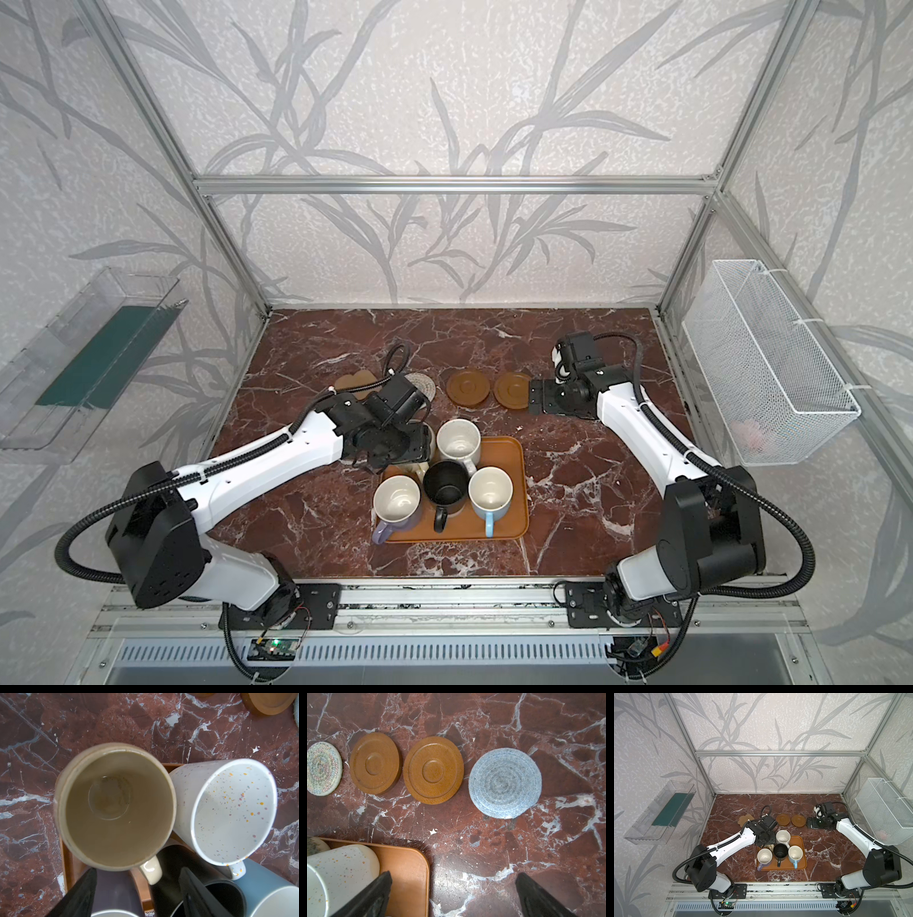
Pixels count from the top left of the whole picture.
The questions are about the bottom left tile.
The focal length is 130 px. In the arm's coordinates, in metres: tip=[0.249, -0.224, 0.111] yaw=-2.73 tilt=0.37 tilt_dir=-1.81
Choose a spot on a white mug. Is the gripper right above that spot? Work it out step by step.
White mug: at (233, 813)
Going straight down, the gripper lands at: (120, 824)
Gap right in the image ≈ 0.113 m
Gap up in the image ≈ 0.028 m
Image right, in the arm's axes = (cos(yaw), sin(yaw)) = (cos(-2.73), sin(-2.73)) = (-0.916, -0.400)
Image up, in the arm's axes = (-sin(yaw), cos(yaw)) = (0.400, -0.916)
Move = gap right · image right + gap up · image up = 0.113 · (-0.916, -0.400) + 0.028 · (0.400, -0.916) = (-0.092, -0.071) m
Target = tip + move = (0.249, -0.224) + (-0.092, -0.071) = (0.157, -0.295) m
Length of the move = √((-0.092)² + (-0.071)²) = 0.116 m
Lined up (within 0.02 m)? 0.116 ≥ 0.02, so no
